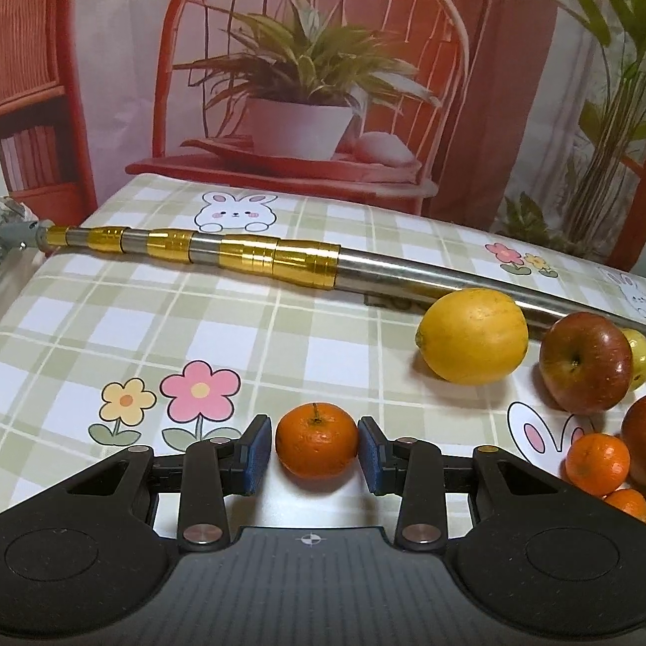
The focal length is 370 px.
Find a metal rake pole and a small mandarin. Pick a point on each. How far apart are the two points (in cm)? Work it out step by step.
Metal rake pole: pixel (269, 256), depth: about 23.6 cm
Small mandarin: pixel (317, 439), depth: about 13.5 cm
Offset across the image: about 9.5 cm
Depth offset = 23.6 - 13.5 = 10.1 cm
Straight-line distance = sqrt(offset across the image^2 + depth offset^2) = sqrt(9.5^2 + 10.1^2) = 13.9 cm
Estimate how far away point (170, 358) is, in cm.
19.4
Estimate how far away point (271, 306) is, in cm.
23.0
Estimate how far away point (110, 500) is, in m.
0.065
